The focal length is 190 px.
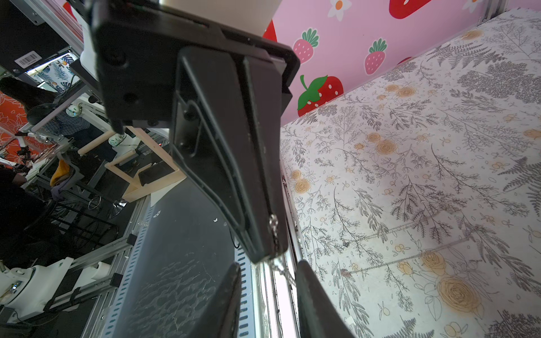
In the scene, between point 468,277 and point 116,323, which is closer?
point 468,277

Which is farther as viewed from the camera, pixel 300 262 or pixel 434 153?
pixel 434 153

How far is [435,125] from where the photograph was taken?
0.404 metres

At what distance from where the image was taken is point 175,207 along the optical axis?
2.057 ft

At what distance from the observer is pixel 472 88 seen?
0.416 m

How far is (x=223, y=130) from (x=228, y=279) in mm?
59

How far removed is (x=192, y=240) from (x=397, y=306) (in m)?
0.454

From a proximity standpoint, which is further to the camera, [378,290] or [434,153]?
[434,153]

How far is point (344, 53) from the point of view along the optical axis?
0.581m

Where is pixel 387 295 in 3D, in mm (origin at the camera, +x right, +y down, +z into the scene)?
(177, 179, 278)

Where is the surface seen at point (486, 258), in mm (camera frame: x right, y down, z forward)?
(298, 118, 257)

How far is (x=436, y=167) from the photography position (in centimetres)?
35.3

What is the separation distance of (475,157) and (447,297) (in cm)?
23.3

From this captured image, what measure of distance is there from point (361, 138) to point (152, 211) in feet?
2.332

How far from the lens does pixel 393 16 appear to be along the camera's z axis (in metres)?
0.535

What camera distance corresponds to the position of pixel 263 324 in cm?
32.4

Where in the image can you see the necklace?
(281,270)

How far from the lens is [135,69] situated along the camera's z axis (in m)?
0.079
